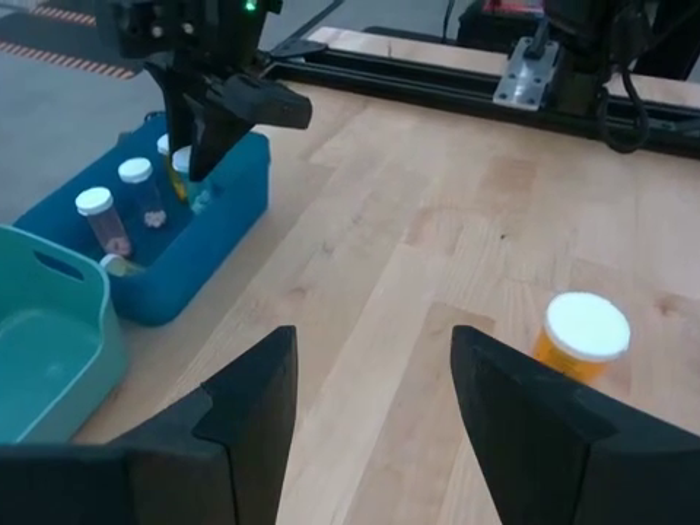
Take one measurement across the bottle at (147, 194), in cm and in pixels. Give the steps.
Actual size ≈ 6.5 cm
Edges: (129, 159), (163, 225)
Size in pixels = √((163 − 129)² + (225 − 159)²) = 74 px
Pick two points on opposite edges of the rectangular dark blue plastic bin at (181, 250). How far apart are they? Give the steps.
Actual size ≈ 13.6 cm
Edges: (106, 153), (226, 255)
Size in pixels = √((226 − 106)² + (255 − 153)²) = 157 px
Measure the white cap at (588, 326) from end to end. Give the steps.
Actual size ≈ 4.5 cm
Edges: (546, 326), (629, 326)
Size in pixels = 629 − 546 = 83 px
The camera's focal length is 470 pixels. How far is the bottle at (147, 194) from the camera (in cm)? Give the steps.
Distance from the camera = focal length × actual size / size in pixels = 470 × 6.5 / 74 = 41.3 cm
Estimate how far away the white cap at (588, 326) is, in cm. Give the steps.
Distance from the camera = focal length × actual size / size in pixels = 470 × 4.5 / 83 = 25.5 cm
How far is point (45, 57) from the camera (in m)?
2.693
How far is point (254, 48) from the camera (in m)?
0.333
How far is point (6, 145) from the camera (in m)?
2.093
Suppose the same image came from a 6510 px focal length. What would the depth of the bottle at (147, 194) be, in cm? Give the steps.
Distance from the camera = focal length × actual size / size in pixels = 6510 × 6.5 / 74 = 571.8 cm
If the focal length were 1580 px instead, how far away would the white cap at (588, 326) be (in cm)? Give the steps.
Distance from the camera = focal length × actual size / size in pixels = 1580 × 4.5 / 83 = 85.7 cm
